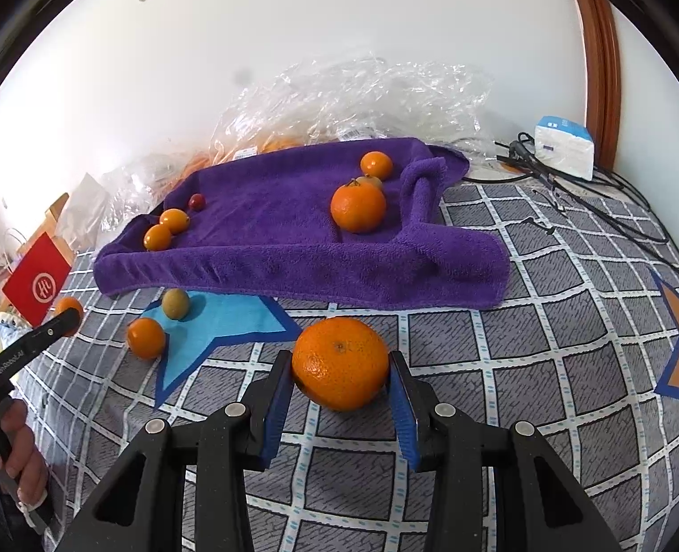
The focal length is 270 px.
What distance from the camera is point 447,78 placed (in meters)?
0.276

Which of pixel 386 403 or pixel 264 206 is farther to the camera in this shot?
pixel 264 206

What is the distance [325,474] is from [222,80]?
1.894ft

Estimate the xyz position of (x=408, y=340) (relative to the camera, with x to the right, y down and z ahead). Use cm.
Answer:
(3.7, 3.4, 14.0)

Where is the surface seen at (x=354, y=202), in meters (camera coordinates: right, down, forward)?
(0.011, -0.053, 0.193)

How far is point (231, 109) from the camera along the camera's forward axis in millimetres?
372

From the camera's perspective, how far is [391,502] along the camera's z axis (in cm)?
8.2

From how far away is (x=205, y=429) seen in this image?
6.1cm

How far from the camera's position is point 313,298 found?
0.565 ft

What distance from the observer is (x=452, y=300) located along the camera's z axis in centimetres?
14.7

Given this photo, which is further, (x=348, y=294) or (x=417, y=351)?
(x=348, y=294)

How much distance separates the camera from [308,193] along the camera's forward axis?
0.281m

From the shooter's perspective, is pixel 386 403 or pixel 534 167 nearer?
pixel 386 403

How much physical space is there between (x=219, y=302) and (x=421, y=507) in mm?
184

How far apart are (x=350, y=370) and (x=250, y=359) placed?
0.079 meters

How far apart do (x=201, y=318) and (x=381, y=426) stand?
0.483ft

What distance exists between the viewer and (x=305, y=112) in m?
0.376
